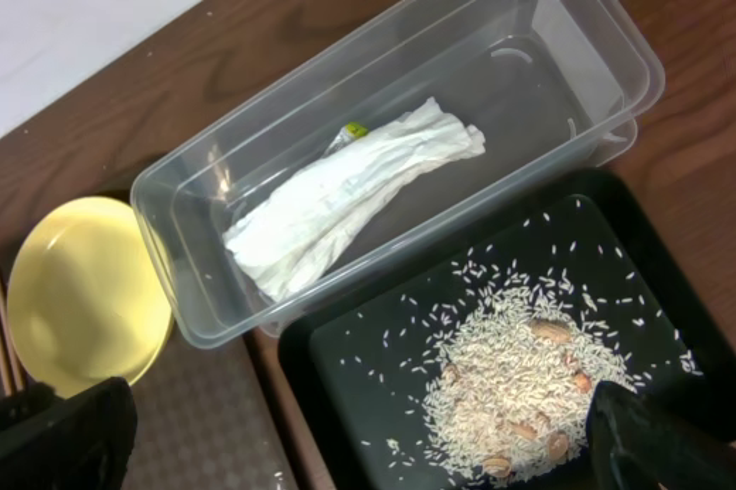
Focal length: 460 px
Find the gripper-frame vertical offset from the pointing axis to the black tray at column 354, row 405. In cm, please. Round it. Down: 19 centimetres
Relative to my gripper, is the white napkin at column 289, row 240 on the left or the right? Left
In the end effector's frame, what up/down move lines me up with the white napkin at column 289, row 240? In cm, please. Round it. Down: 6 centimetres
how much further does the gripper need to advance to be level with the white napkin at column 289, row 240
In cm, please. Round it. 25 centimetres
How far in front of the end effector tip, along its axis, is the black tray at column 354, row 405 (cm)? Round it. 21 centimetres
